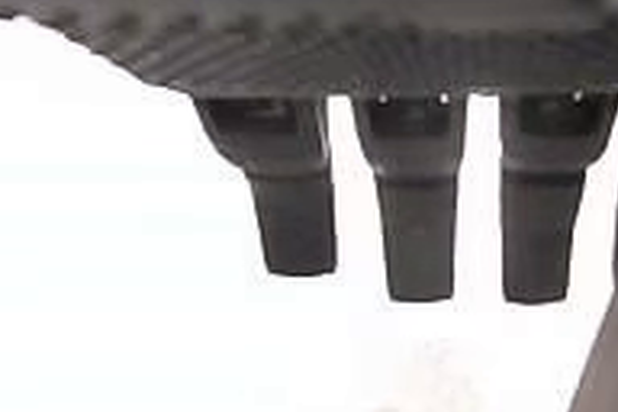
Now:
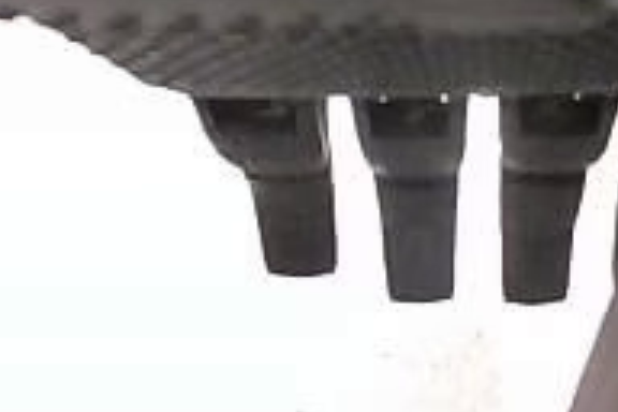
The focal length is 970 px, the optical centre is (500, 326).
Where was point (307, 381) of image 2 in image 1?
[290, 369]
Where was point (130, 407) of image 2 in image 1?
[115, 390]
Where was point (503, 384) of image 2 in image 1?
[484, 375]
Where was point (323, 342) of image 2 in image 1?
[319, 339]
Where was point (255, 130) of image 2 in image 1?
on the gripper
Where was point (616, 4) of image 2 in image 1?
on the gripper
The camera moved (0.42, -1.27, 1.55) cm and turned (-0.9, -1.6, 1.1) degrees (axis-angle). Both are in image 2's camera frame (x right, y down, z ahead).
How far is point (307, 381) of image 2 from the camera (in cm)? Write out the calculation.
In image 1: (290, 369)
Lens distortion: small
Corrected for the turn = (290, 369) rotated by (0.9, 1.6, -1.1) degrees = (319, 357)
Parallax in y = 357 - 381 = -24 px
Pixels from centre = 357 - 326 = 31 px
Depth = (focal length * move down - pixels from centre * move ahead) / parallax = (970 * (-1.27) - 31 * 1.55) / (-24) = (-1231.9 - 48.05) / (-24) = -1279.95 / (-24) = 53.3 cm
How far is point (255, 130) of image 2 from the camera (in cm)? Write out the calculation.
In image 1: it moves with the camera, so can't triangulate
Depth by eye ~ 14.1 cm
